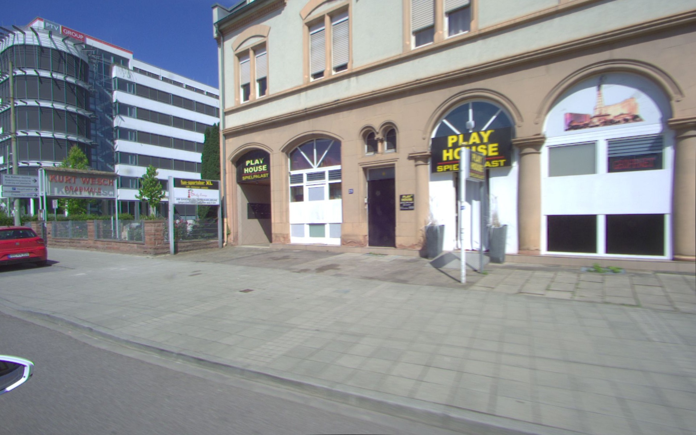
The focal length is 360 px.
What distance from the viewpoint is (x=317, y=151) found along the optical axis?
13.1 meters

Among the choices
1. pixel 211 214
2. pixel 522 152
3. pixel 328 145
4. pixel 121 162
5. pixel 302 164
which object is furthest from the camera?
pixel 121 162

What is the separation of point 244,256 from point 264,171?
3892 mm

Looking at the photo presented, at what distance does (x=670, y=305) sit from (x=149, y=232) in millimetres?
15095

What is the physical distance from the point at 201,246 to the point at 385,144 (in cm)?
939

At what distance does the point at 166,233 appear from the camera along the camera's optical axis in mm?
14936

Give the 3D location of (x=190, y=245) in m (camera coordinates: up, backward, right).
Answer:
(-0.87, -15.11, -6.70)

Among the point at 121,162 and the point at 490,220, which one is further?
the point at 121,162

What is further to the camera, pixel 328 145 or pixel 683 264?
pixel 328 145

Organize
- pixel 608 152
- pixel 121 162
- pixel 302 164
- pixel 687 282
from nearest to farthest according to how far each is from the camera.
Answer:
pixel 687 282 → pixel 608 152 → pixel 302 164 → pixel 121 162

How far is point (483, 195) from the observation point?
9.46 m

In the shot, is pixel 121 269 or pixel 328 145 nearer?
pixel 121 269

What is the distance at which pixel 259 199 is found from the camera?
17417 millimetres

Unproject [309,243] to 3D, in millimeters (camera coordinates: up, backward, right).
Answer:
(-703, -13334, -1475)

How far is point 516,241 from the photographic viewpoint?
9.01 metres

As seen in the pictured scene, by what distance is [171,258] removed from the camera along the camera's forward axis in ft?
40.8

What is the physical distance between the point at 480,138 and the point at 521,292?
4.53m

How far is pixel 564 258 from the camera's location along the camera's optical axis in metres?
8.17

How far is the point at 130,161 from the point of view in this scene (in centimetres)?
4921

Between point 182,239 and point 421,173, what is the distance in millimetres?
10300

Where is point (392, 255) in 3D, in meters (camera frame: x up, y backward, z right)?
(-0.92, -10.70, 1.32)

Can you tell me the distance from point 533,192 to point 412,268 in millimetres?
3479

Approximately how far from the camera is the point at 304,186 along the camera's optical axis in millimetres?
13398
